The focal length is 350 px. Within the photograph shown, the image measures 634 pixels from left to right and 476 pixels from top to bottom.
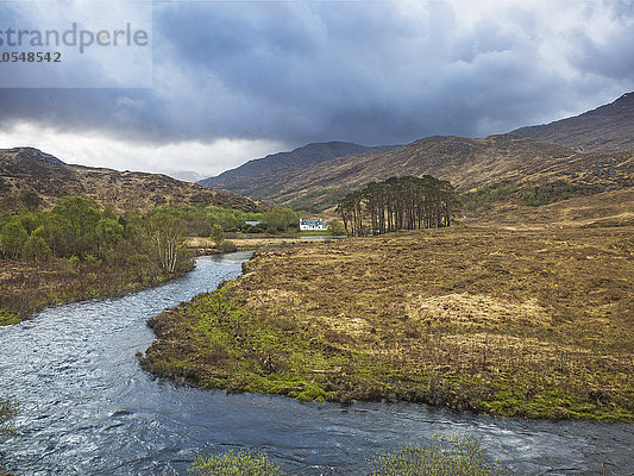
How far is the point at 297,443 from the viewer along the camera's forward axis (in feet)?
48.8

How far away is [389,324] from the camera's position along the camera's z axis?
27.6m

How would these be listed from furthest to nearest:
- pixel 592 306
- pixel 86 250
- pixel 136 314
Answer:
pixel 86 250
pixel 136 314
pixel 592 306

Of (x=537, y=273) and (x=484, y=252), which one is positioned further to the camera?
(x=484, y=252)

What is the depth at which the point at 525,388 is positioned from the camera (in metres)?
17.3

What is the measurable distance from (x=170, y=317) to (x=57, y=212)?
50.9 m

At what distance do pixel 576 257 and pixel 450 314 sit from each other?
959 inches

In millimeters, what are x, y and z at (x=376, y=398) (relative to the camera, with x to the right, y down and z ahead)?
(3066, 8217, 17831)

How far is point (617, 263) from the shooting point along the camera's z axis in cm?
3752

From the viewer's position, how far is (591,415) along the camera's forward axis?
49.9 ft

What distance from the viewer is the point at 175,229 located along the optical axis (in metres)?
62.8

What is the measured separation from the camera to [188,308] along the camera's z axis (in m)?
34.5

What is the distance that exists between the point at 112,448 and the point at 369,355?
1394 centimetres

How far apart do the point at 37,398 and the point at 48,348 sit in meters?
8.57

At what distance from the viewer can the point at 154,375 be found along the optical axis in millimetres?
21573

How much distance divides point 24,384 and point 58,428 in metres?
6.22

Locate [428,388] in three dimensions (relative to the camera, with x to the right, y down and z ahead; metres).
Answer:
(5.72, 7.70, 17.66)

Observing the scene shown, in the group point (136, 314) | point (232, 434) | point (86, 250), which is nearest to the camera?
point (232, 434)

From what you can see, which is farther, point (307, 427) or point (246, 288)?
point (246, 288)

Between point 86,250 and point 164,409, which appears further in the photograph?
point 86,250

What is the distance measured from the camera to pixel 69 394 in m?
19.4

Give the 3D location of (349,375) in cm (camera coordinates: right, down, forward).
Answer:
(183, 775, 1963)

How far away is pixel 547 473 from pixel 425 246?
163 ft
